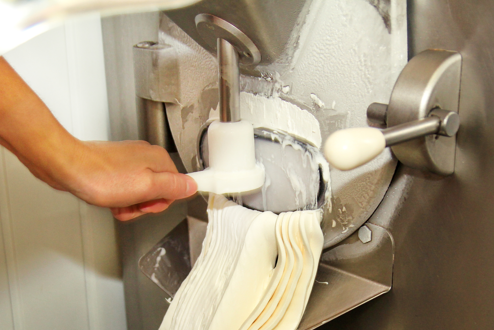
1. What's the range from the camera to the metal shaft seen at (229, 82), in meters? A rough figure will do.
0.95m
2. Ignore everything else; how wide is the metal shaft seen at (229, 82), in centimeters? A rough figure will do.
2cm
